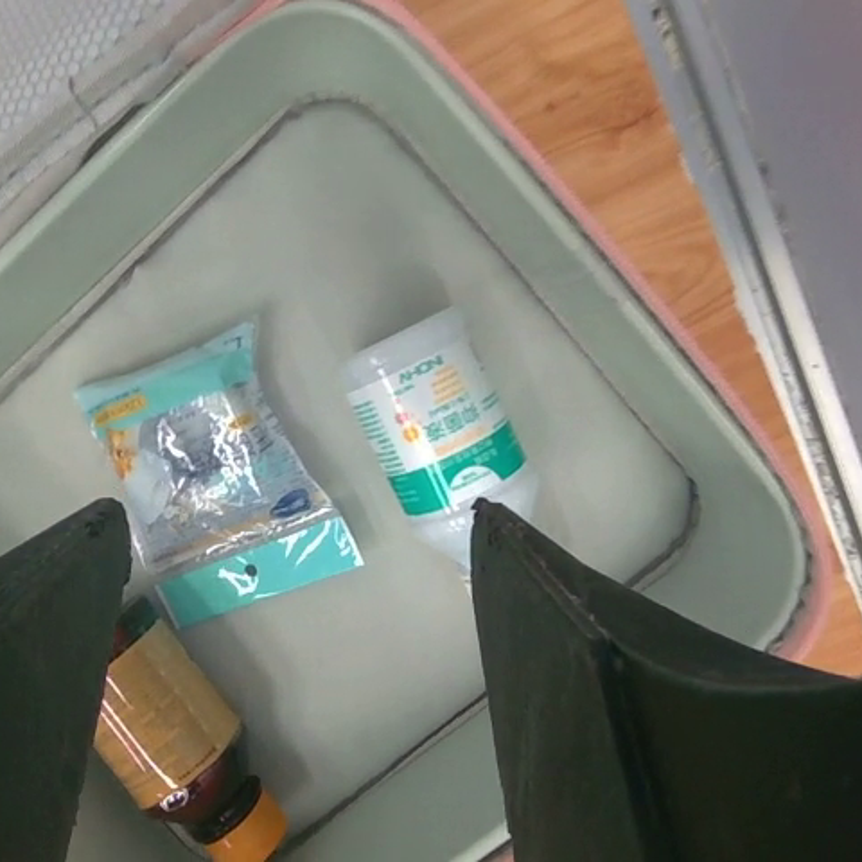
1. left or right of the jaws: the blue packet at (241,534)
From what I can see, left.
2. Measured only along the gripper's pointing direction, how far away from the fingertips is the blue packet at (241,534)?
Roughly 6.5 centimeters ahead of the tips.
